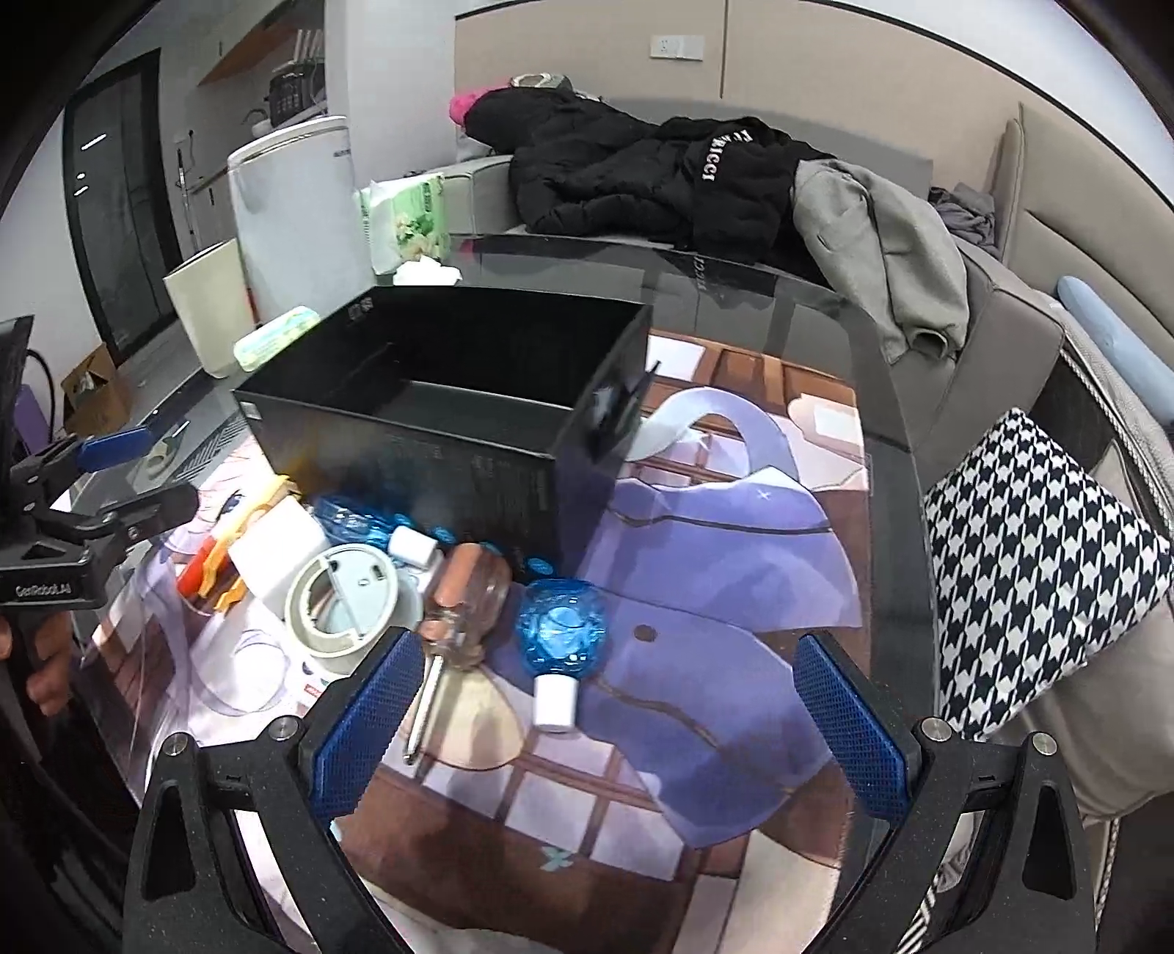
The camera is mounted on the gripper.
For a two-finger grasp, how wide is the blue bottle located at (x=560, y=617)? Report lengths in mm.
28 millimetres.
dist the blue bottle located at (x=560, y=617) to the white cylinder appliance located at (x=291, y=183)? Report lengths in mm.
445 millimetres.
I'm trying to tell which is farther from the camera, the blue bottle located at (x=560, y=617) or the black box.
The black box.
